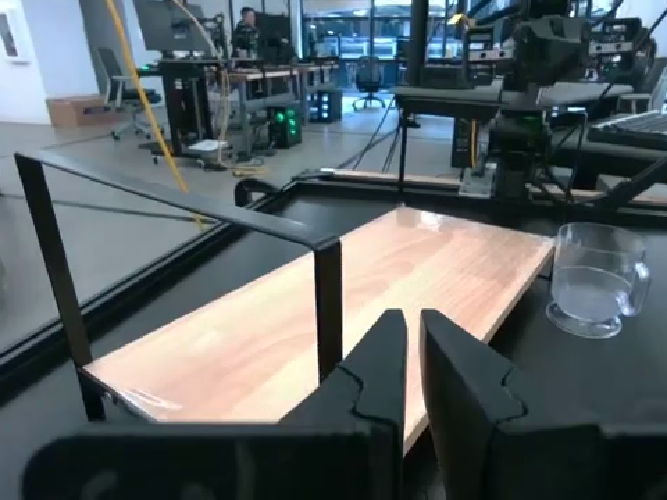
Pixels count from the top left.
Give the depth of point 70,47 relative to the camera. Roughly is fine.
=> 198 in.
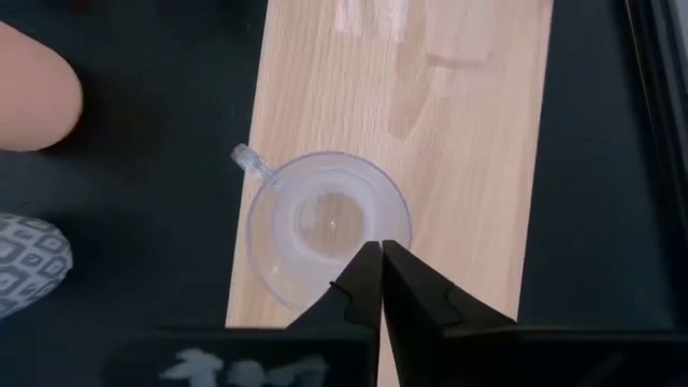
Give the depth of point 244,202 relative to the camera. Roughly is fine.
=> 9 in.
